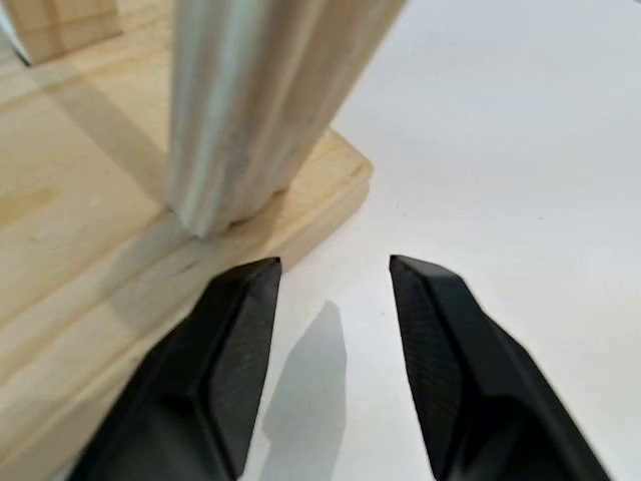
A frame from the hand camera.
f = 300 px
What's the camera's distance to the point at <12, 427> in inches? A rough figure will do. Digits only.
3
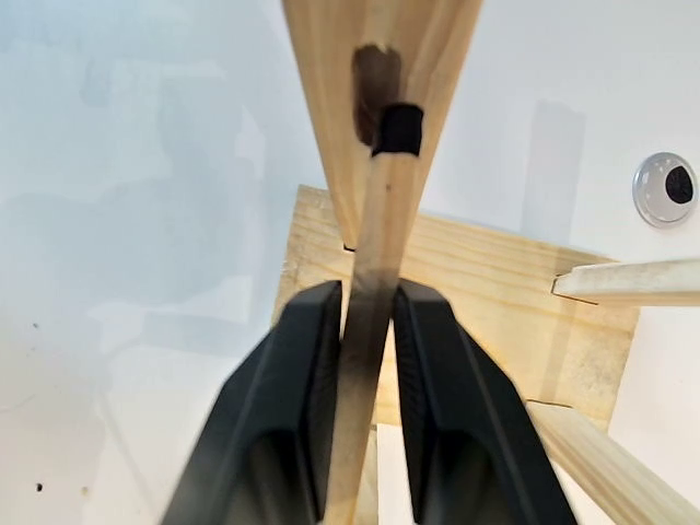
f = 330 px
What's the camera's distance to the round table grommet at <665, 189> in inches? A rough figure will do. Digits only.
10
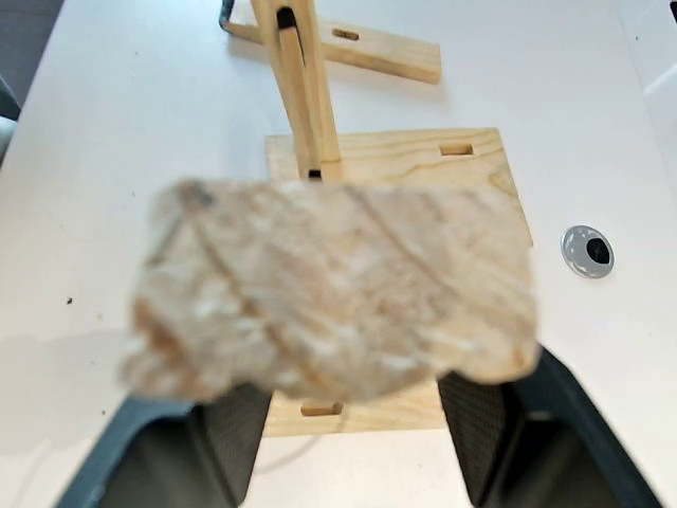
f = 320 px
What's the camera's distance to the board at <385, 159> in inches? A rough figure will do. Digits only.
12
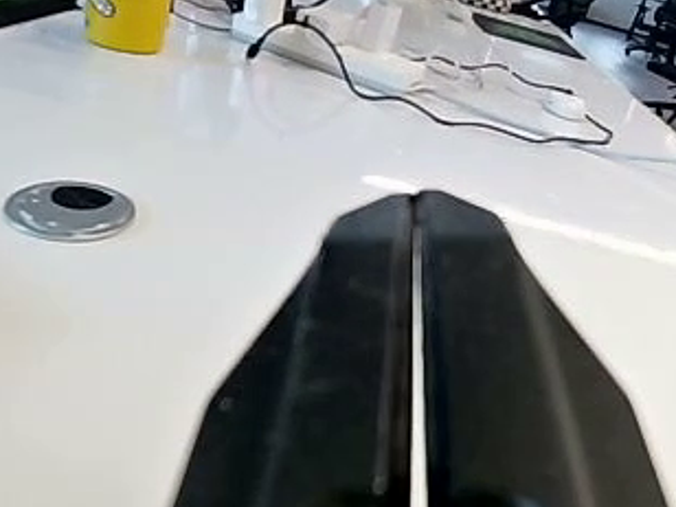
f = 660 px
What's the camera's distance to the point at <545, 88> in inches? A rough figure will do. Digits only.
38
